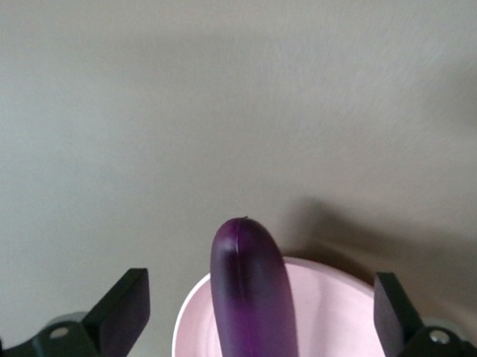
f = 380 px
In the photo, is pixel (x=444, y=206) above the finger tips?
Yes.
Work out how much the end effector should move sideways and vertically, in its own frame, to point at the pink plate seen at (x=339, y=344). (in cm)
Shift 4.0 centimetres right and 5.2 centimetres down.
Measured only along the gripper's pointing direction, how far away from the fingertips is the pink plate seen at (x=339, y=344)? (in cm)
The pink plate seen at (x=339, y=344): 4.5 centimetres.
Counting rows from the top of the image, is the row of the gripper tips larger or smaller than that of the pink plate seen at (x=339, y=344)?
The row number is smaller for the gripper tips.
